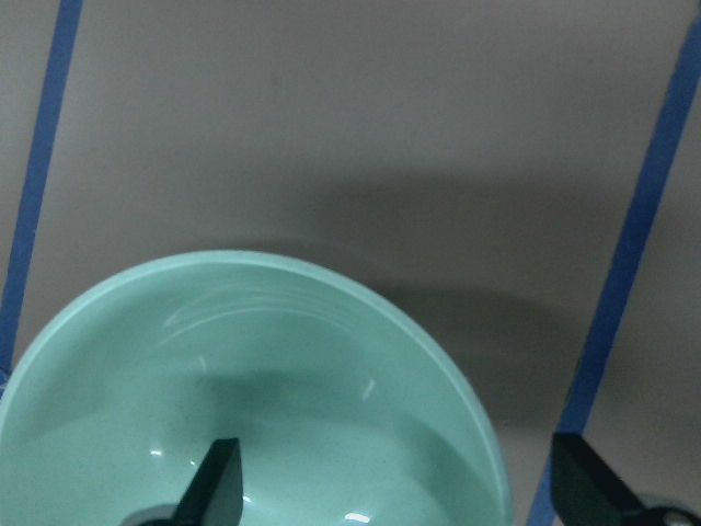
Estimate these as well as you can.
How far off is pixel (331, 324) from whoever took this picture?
18.3 cm

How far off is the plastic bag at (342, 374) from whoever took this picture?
No plastic bag visible

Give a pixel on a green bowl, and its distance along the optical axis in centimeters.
(241, 384), 19.2 cm

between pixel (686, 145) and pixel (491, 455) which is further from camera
Pixel (686, 145)

